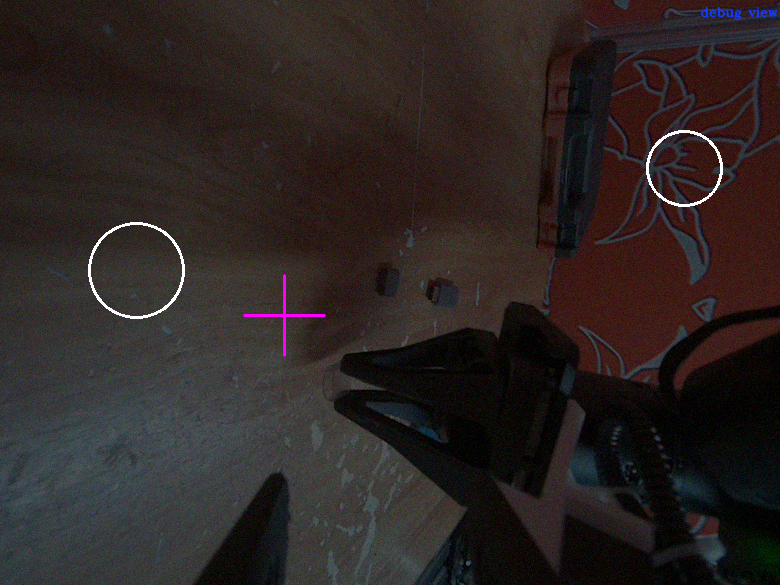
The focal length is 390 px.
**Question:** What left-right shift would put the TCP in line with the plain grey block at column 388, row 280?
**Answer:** right 0.7 centimetres

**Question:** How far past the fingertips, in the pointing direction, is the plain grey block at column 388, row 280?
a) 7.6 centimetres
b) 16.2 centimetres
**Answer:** b)

